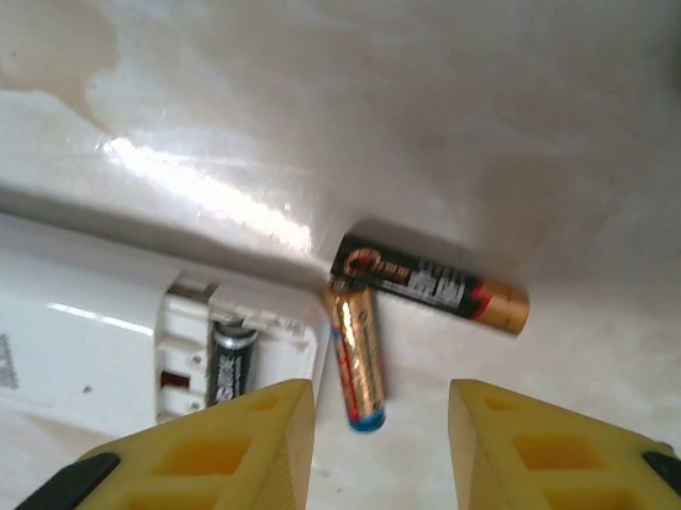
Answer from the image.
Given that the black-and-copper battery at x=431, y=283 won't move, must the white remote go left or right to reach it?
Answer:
right
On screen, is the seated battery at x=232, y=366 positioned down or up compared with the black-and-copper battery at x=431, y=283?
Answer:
down
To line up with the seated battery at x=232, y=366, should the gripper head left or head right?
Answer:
left
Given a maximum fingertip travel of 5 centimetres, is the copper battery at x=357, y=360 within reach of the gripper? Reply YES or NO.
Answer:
YES
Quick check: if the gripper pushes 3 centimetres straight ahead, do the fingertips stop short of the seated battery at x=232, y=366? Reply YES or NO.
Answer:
NO
